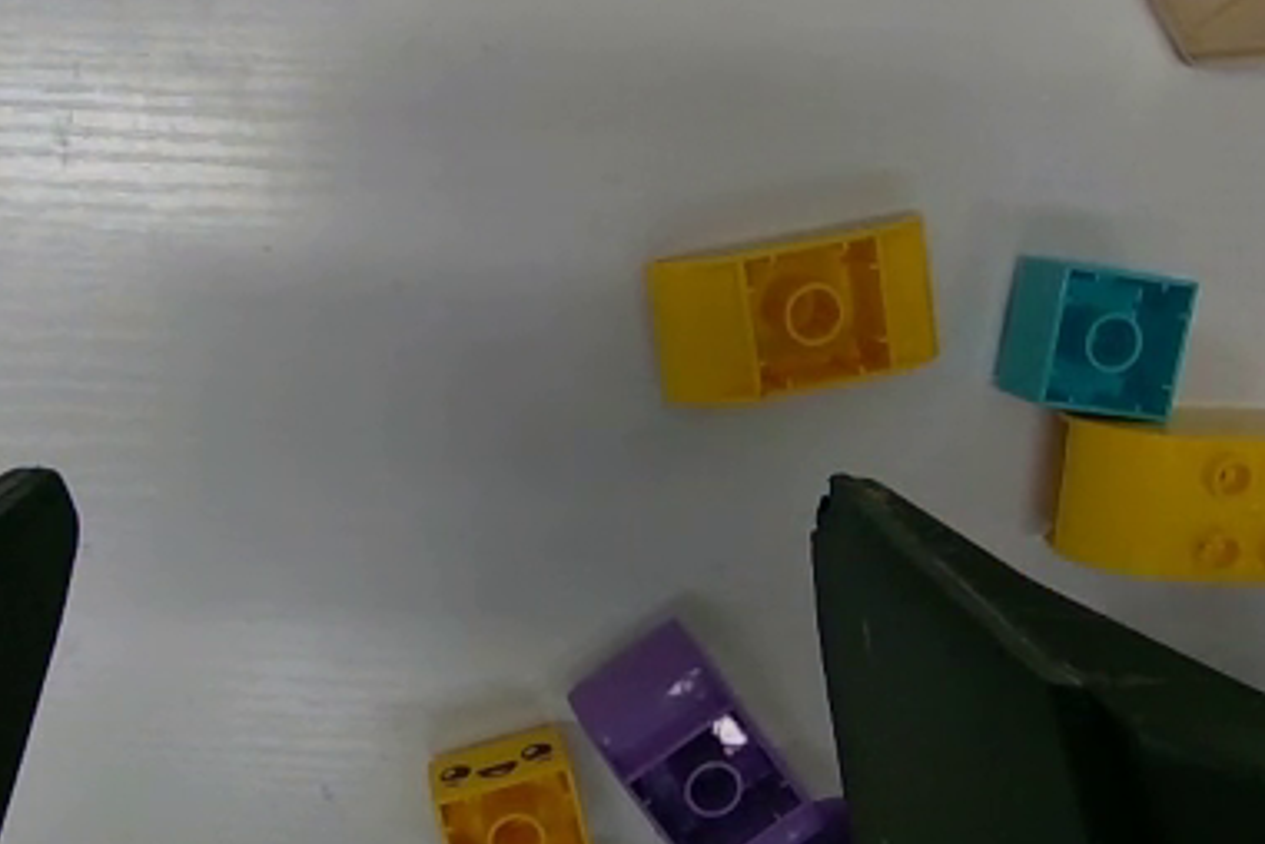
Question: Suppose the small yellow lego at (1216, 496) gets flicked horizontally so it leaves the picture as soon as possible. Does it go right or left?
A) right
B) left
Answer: A) right

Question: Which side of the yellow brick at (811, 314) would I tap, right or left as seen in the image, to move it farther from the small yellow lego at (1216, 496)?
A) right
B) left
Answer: A) right

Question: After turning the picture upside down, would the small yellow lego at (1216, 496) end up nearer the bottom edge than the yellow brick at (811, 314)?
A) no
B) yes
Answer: A) no

